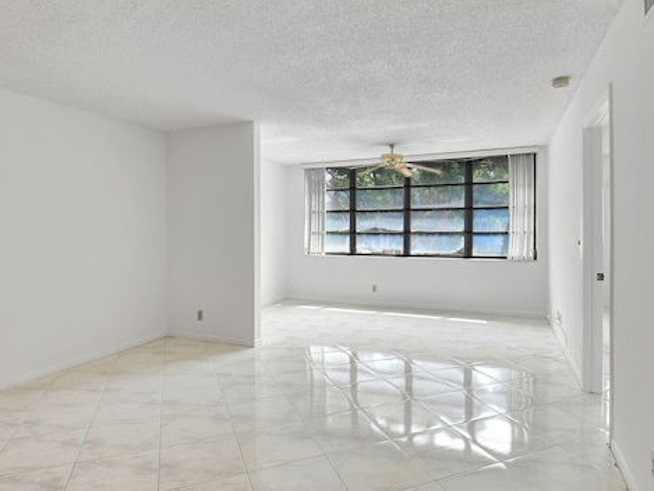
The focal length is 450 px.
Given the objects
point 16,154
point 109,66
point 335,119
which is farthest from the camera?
point 335,119

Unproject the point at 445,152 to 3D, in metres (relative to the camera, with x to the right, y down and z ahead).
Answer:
(1.82, -1.42, 6.85)

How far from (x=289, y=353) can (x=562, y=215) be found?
3.21 m

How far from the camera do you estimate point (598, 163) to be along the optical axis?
3.38 m

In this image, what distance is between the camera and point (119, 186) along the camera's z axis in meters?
4.90

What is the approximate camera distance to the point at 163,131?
18.0 feet

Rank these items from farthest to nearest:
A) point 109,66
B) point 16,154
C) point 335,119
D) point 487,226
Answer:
point 487,226
point 335,119
point 16,154
point 109,66

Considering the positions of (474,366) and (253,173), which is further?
(253,173)

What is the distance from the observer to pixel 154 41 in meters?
2.83

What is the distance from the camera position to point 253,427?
119 inches

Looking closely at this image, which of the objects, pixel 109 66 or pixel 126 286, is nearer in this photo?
pixel 109 66

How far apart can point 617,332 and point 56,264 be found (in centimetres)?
450

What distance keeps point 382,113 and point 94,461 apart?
373 centimetres

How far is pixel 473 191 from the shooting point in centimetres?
706

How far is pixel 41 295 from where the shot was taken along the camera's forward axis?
413cm

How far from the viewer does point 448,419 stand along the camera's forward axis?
308 centimetres

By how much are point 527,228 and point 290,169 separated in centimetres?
410

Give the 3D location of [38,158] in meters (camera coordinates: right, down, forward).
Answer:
(-2.56, -0.78, 4.08)

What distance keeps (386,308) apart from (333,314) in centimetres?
95

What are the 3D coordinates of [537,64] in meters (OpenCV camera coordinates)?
(1.52, -1.30, 3.19)

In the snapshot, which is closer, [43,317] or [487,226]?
[43,317]

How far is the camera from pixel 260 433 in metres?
2.92

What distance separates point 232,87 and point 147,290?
2720 mm
